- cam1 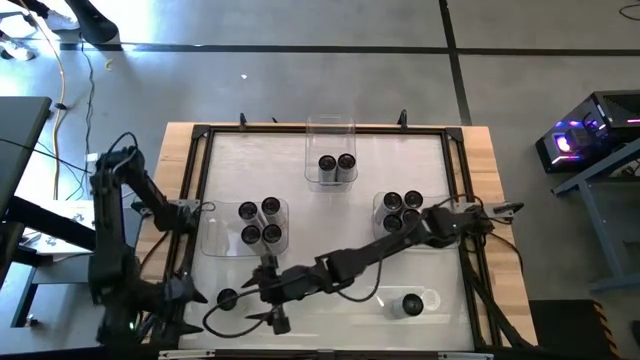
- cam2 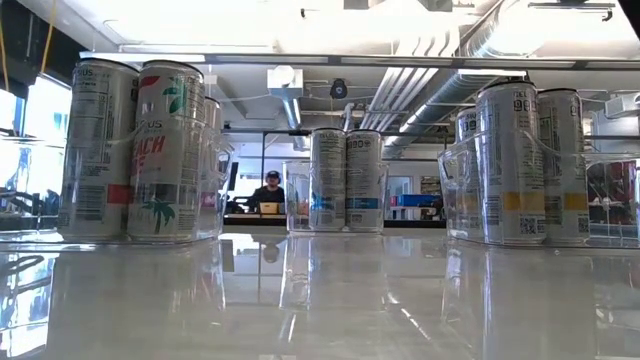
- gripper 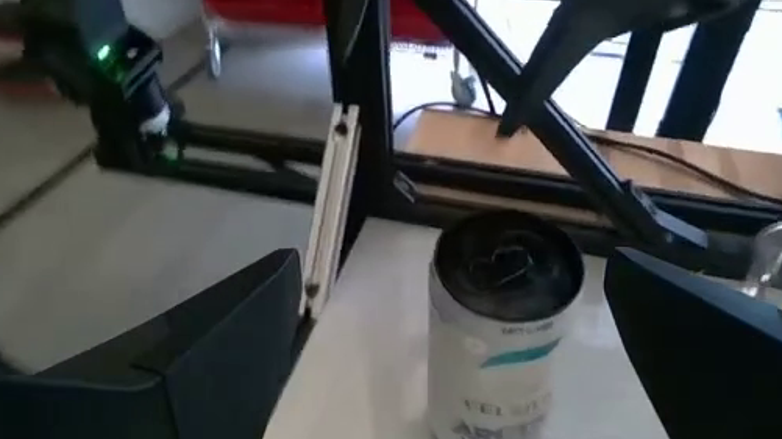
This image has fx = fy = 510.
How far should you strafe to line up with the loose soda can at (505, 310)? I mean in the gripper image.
right 0.020 meters

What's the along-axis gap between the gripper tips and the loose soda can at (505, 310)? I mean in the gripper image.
0.048 meters

